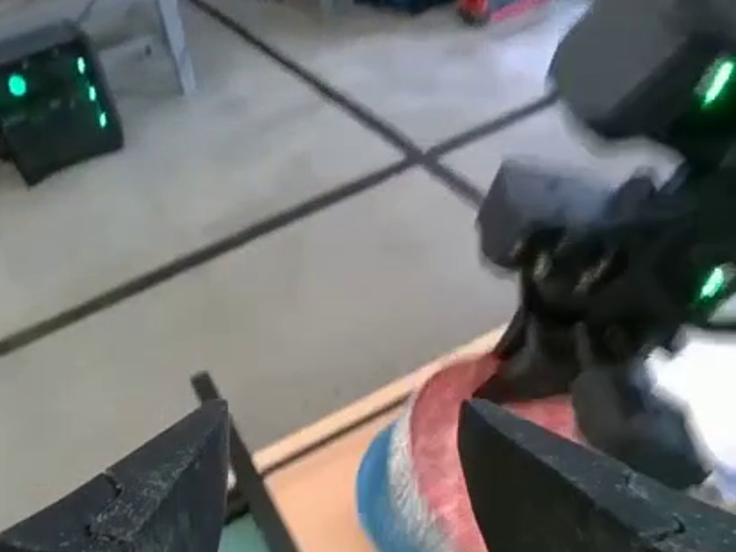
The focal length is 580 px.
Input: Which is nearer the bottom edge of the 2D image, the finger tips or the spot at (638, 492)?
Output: The spot at (638, 492) is closer to the bottom edge than the finger tips.
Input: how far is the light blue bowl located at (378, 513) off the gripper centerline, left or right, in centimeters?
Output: 3.8 centimeters to the right, approximately.
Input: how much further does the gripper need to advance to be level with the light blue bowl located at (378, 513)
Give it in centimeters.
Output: Approximately 17.3 centimeters.
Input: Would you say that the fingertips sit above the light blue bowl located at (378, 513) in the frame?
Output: Yes.
